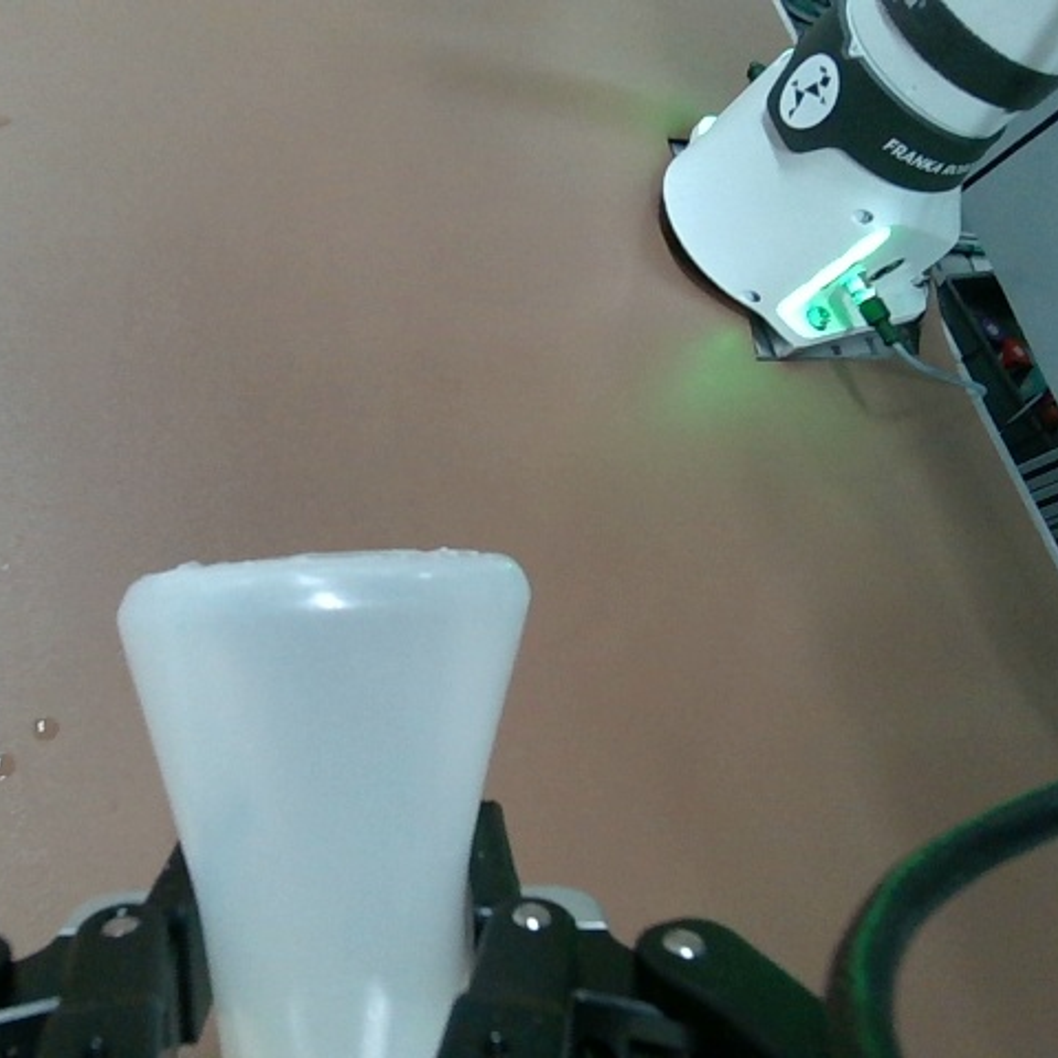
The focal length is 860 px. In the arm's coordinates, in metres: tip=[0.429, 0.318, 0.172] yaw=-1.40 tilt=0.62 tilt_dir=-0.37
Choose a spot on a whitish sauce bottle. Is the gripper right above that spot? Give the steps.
Whitish sauce bottle: pixel (325, 774)
Going straight down, the gripper lands at: (347, 842)
Error right in the image: about -0.016 m
Error up in the image: about 0.007 m
Image right, in the arm's axes = (cos(yaw), sin(yaw)) = (cos(-1.40), sin(-1.40)) = (0.170, -0.985)
Image up, in the arm's axes = (-sin(yaw), cos(yaw)) = (0.985, 0.170)
Move = error right * image right + error up * image up = -0.016 * (0.170, -0.985) + 0.007 * (0.985, 0.170) = (0.004, 0.017) m
Target = tip + move = (0.429, 0.318) + (0.004, 0.017) = (0.433, 0.335) m
Length of the move = sqrt(0.004^2 + 0.017^2) = 0.017 m
Lined up (within 0.02 m)? 0.017 < 0.02, so yes
